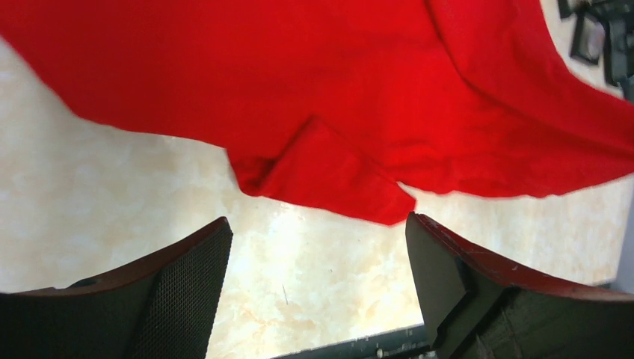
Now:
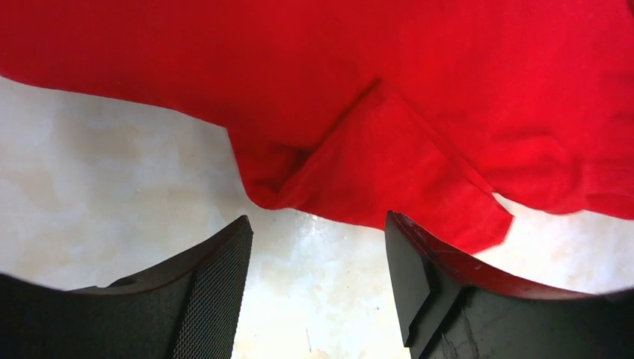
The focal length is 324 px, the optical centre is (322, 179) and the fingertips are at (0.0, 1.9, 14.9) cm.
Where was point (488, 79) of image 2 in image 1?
[380, 111]
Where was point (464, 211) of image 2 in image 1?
[378, 194]
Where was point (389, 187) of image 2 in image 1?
[327, 181]
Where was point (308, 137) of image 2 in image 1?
[274, 152]
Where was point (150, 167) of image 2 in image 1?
[182, 175]
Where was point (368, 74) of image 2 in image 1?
[306, 113]
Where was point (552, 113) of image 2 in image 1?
[427, 130]
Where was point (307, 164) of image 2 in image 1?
[275, 169]
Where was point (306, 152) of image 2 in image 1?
[274, 162]
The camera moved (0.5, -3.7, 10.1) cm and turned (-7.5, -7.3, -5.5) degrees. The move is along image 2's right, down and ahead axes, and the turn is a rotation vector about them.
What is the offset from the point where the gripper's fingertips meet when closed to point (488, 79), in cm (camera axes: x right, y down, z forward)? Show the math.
In image 1: (380, 111)
Lens distortion: small
Without the rotation = (380, 111) rotated by (7.5, 7.3, 5.5) degrees = (436, 71)
Shift in x = 436 - 488 = -52 px
Pixels from centre = 436 - 322 = 114 px
Depth = (focal length × move right - pixels from centre × move ahead) / shift = (324 × 0.5 - 114 × 10.1) / (-52) = (162 - 1151.4) / (-52) = -989.4 / (-52) = 19.0 cm
Right of the camera = (x - centre x) × depth / focal length = (488 - 322) × 19.0 / 324 = 9.7 cm
Down from the camera = (y - centre y) × depth / focal length = (79 - 179) × 19.0 / 324 = -5.9 cm
From the fingertips = (right, down, depth) - fingertips = (9.7, -5.9, 19.0) - (0.0, 1.9, 14.9) = (9.7, -7.8, 4.1) cm
If I closed now, would that point be between the fingertips? no
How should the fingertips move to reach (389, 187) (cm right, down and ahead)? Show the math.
In image 1: (327, 181)
Lens distortion: small
Without the rotation = (327, 181) rotated by (7.5, 7.3, 5.5) degrees = (371, 141)
Shift in y = 141 - 187 = -46 px
Pixels from centre = 141 - 179 = -38 px
Depth = (focal length × move down - pixels from centre × move ahead) / shift = (324 × (-3.7) - (-38) × 10.1) / (-46) = (-1198.8 - (-383.8)) / (-46) = -815 / (-46) = 17.7 cm
Right of the camera = (x - centre x) × depth / focal length = (389 - 322) × 17.7 / 324 = 3.7 cm
Down from the camera = (y - centre y) × depth / focal length = (187 - 179) × 17.7 / 324 = 0.4 cm
From the fingertips = (right, down, depth) - fingertips = (3.7, 0.4, 17.7) - (0.0, 1.9, 14.9) = (3.7, -1.5, 2.8) cm
If I closed now, would that point be between the fingertips? no
